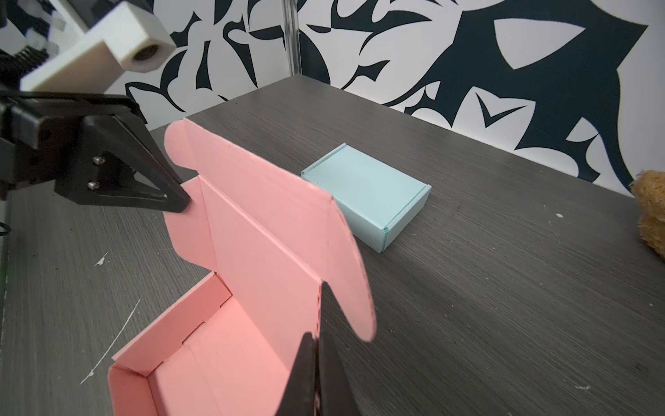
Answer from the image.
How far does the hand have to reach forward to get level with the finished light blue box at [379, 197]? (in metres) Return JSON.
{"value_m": 0.216}

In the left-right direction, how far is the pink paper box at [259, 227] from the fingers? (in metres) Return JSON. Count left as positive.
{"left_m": 0.032}

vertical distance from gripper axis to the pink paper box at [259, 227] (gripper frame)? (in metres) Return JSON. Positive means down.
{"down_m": -0.017}

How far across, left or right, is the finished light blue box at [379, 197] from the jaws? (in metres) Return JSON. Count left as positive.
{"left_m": -0.084}

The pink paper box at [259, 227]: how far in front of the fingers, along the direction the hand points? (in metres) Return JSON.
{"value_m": 0.057}

